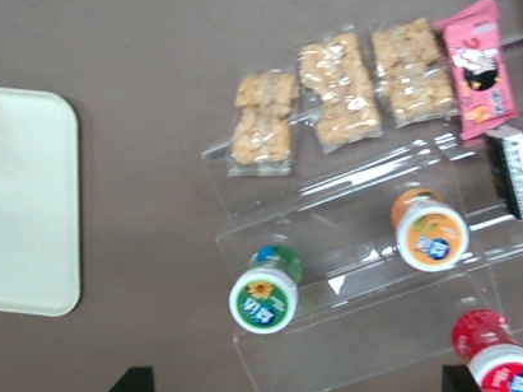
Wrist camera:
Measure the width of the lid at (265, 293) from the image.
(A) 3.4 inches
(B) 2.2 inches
B
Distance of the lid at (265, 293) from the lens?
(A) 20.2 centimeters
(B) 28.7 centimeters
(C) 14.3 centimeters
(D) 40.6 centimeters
D
